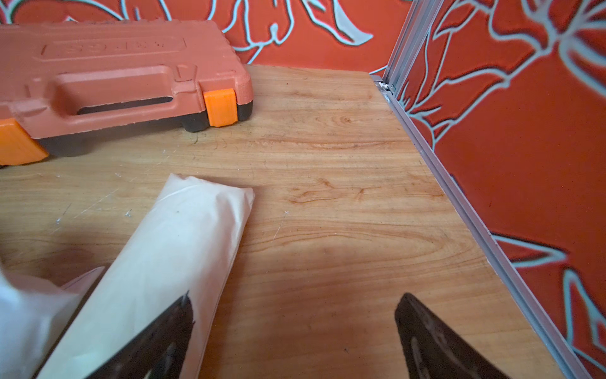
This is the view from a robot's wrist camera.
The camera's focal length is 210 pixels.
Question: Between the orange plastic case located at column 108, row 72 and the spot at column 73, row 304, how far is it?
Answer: 20.5 centimetres

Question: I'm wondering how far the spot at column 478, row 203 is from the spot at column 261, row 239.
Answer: 29.0 centimetres

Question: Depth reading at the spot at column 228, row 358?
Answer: 13.6 centimetres

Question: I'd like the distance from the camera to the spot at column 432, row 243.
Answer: 20.6 centimetres

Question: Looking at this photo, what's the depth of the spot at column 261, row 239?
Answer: 18.8 centimetres

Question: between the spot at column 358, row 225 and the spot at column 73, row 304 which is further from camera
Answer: the spot at column 358, row 225

